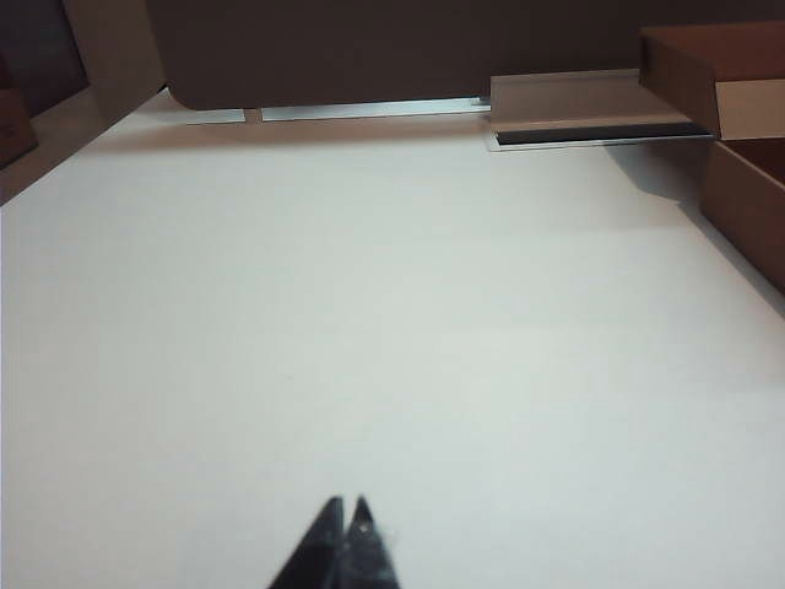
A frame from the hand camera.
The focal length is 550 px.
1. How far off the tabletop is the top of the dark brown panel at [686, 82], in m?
0.105
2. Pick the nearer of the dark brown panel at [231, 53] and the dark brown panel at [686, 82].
dark brown panel at [686, 82]
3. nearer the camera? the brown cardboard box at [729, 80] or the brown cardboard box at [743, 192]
brown cardboard box at [743, 192]
